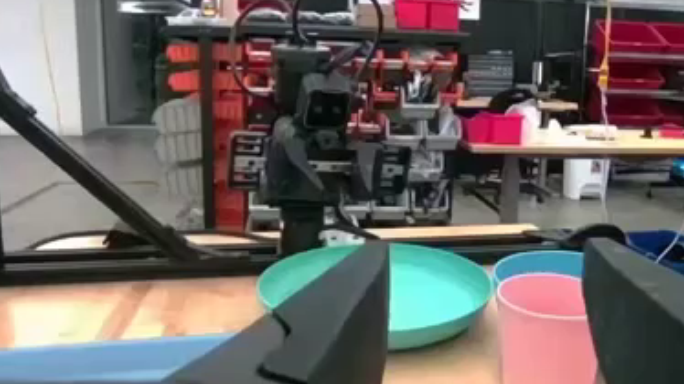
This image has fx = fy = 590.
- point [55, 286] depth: 0.733 m
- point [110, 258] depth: 0.780 m
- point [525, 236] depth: 0.828 m
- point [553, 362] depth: 0.395 m
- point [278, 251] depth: 0.768 m
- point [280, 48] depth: 0.639 m
